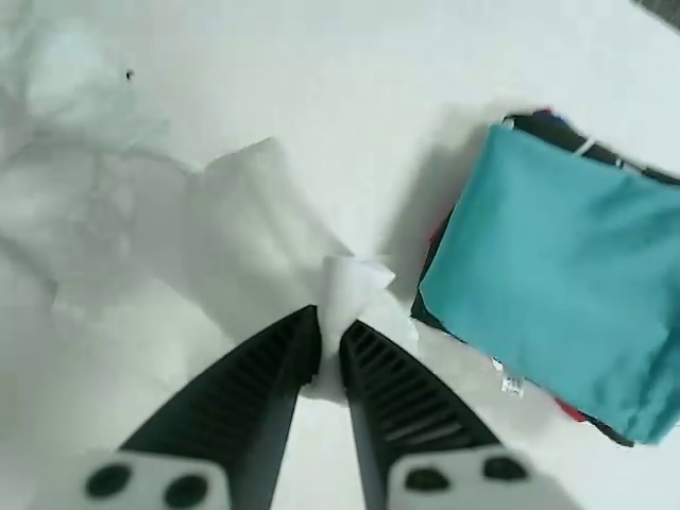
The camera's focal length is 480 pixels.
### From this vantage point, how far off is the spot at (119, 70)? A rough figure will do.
0.29 m

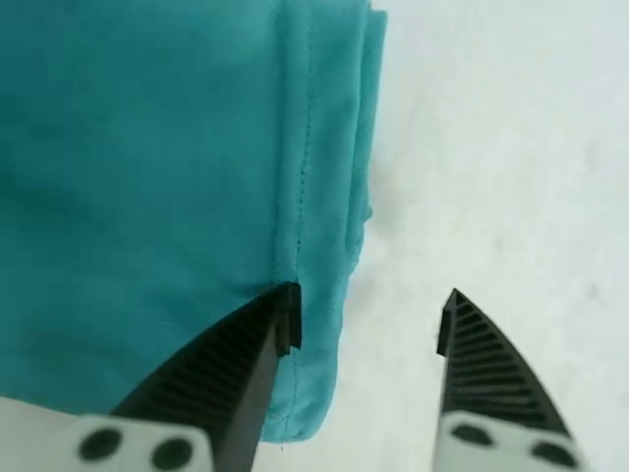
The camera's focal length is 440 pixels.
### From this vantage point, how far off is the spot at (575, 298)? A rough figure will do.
0.15 m

